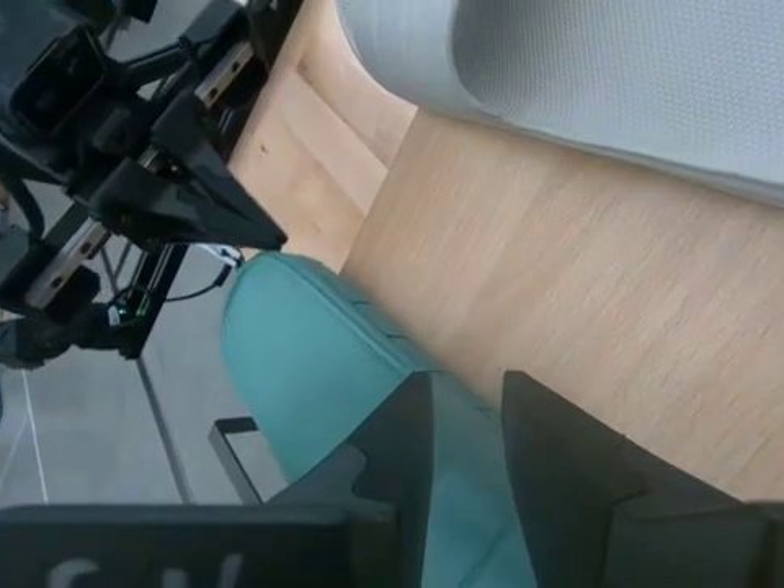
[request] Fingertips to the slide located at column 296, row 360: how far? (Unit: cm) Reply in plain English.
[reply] The fingertips are 14.5 cm from the slide located at column 296, row 360.
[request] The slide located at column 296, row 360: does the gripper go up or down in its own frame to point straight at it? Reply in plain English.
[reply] In gripper coordinates, pointing straight at the slide located at column 296, row 360 requires the gripper to move down.
